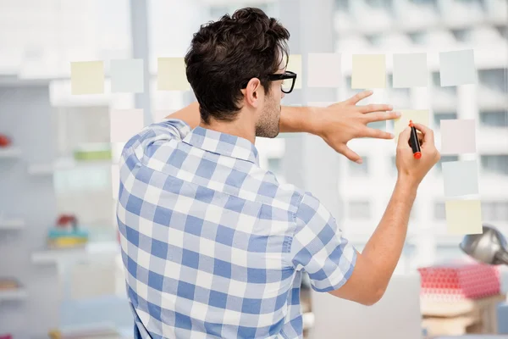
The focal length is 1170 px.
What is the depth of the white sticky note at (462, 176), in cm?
258.5
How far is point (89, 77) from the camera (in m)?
2.714
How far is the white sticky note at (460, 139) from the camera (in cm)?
260.0
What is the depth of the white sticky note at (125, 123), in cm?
271.8
